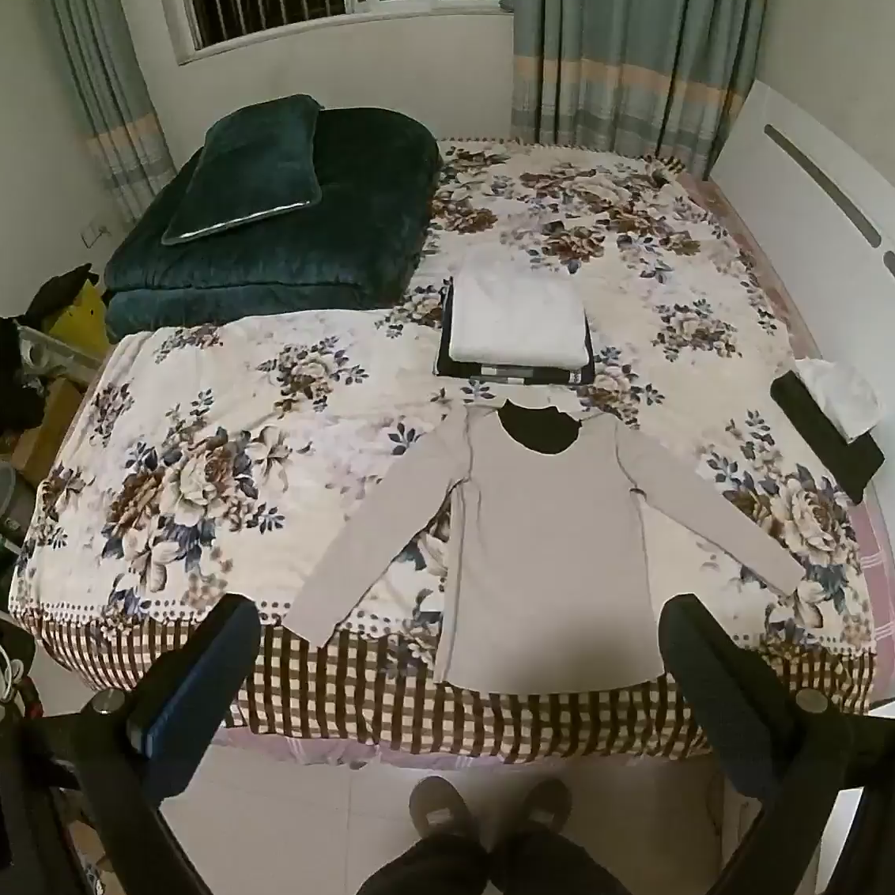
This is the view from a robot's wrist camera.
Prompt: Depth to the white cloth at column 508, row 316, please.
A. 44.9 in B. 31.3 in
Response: B

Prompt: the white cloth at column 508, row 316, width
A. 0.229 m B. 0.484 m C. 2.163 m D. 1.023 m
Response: A

